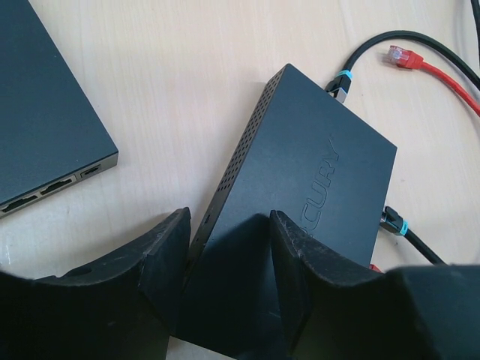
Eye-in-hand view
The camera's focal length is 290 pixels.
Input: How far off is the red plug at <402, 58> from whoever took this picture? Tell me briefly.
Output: I'd estimate 251mm.
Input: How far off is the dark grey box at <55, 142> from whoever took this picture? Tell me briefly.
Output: I'd estimate 116mm.
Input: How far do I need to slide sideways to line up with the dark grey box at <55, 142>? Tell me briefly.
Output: That's 68mm left.
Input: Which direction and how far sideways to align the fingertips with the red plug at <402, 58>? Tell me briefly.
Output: 145mm right, roughly.
